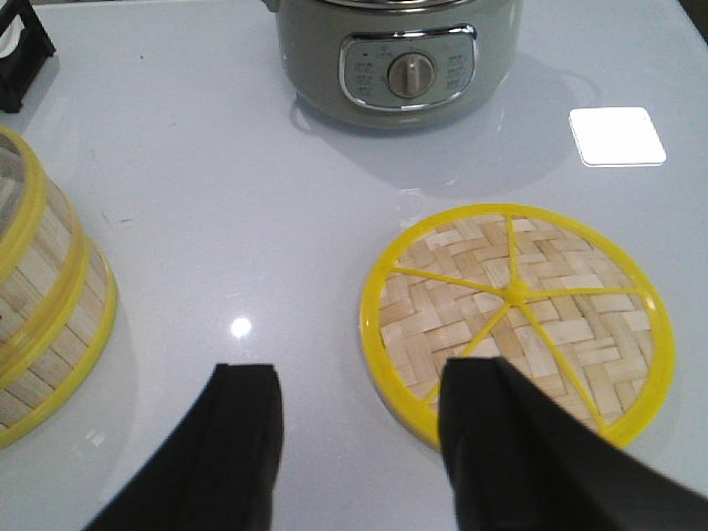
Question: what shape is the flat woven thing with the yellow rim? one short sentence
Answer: It's round, like a flat disc.

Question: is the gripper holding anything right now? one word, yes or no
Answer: No

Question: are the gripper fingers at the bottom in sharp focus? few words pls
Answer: No, they're blurry.

Question: Find the distance between the woven lid at x=516, y=314 and the camera. Answer in inches.
Answer: 14.9

